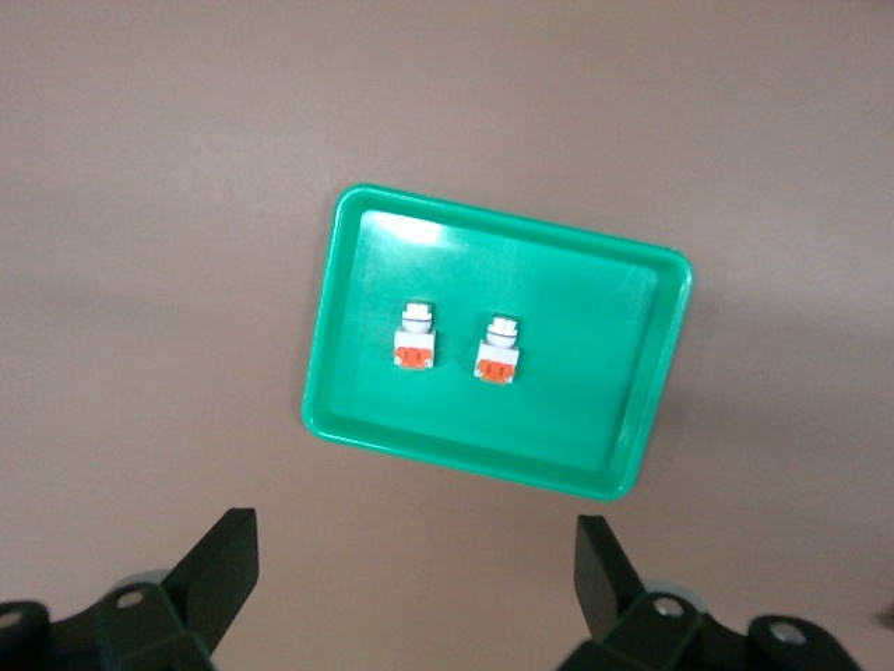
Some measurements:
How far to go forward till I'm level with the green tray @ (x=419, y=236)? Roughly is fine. 37 cm.
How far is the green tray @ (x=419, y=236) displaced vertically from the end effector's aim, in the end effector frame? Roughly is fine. Up 13 cm.
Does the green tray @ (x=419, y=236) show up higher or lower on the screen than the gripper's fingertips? Higher.
